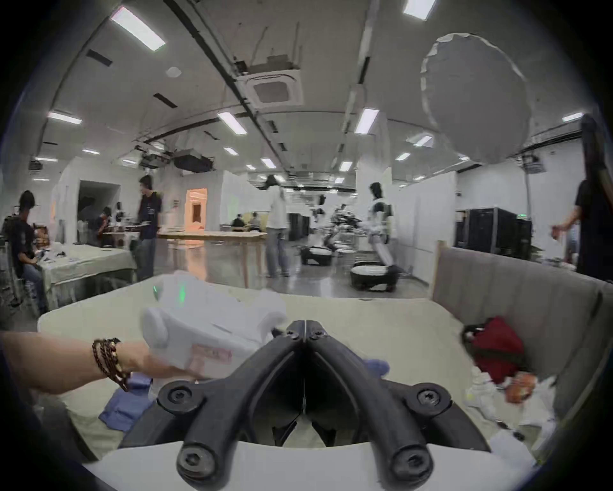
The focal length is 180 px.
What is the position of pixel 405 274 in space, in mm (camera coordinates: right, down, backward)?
(1844, 541, -3043)

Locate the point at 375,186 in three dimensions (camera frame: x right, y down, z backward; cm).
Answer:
(100.3, -86.1, -241.3)

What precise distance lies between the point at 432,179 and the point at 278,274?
3.09 metres

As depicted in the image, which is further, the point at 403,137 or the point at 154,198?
the point at 403,137

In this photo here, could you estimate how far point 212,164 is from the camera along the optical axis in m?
6.42

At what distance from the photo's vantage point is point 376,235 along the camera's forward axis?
2380 millimetres

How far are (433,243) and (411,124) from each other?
18.744 feet

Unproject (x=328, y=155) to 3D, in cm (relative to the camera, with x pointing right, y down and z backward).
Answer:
(111.3, -467.2, -865.5)

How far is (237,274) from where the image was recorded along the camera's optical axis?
10.465ft

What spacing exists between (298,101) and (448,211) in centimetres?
322.6

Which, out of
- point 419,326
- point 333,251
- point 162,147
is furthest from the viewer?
point 162,147

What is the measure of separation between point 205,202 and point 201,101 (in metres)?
4.08

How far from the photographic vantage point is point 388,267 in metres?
2.36

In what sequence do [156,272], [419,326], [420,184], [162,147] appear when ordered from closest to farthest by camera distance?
[419,326] < [156,272] < [420,184] < [162,147]

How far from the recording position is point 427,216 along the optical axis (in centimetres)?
257.7

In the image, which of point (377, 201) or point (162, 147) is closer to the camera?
point (377, 201)

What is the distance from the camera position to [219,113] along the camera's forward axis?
312.7cm

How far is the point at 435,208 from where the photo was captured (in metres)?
2.37

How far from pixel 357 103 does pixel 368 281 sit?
574.7cm

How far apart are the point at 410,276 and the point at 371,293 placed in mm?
1252

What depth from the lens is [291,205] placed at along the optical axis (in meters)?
8.83

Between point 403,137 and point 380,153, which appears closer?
point 380,153

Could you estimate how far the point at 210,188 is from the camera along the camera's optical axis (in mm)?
6624
